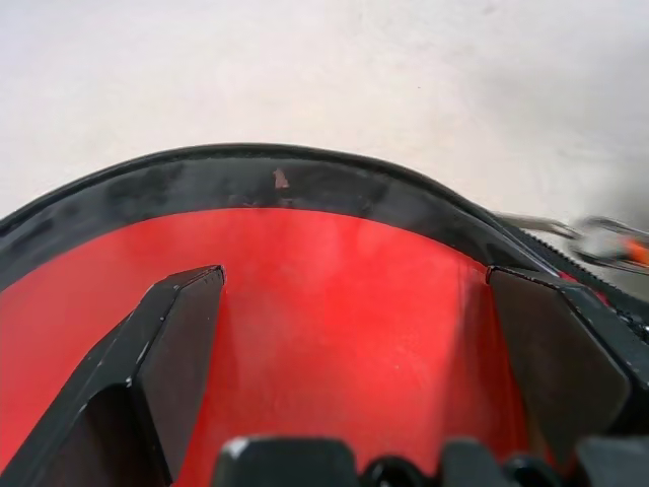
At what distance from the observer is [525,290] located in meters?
0.087

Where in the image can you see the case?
(335, 294)

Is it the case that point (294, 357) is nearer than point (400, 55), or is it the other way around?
point (294, 357)

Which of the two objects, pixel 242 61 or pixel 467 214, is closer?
pixel 467 214

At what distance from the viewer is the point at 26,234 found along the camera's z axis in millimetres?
118

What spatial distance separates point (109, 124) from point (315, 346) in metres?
0.149

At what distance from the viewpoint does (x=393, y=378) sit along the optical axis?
0.313 ft

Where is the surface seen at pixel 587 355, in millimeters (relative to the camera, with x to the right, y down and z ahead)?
(43, 18, 65)

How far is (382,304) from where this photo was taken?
0.346 feet

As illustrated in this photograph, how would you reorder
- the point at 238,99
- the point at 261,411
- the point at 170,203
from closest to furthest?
the point at 261,411 < the point at 170,203 < the point at 238,99

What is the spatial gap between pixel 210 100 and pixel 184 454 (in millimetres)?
166

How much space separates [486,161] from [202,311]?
0.424 feet

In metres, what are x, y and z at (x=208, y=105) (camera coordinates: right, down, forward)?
(-0.056, -0.067, 0.192)

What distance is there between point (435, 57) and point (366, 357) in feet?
0.632

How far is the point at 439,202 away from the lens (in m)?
0.113

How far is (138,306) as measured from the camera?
0.070m

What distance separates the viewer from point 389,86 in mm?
205

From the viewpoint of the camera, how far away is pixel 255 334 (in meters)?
0.104
